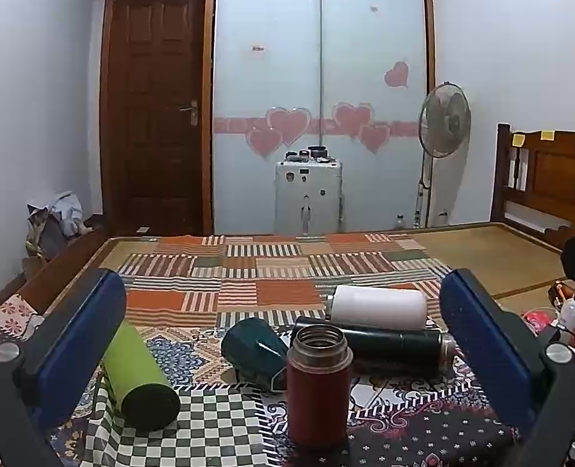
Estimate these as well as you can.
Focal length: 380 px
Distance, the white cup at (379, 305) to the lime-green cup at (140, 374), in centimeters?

roughly 32.0 centimeters

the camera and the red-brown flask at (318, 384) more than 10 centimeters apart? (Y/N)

Y

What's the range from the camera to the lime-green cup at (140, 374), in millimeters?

roughly 367 millimeters

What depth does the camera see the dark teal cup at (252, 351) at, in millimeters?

roughly 438 millimeters

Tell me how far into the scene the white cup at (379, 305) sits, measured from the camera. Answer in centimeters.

roughly 51.3 centimeters

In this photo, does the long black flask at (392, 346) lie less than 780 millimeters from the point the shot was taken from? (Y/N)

Y

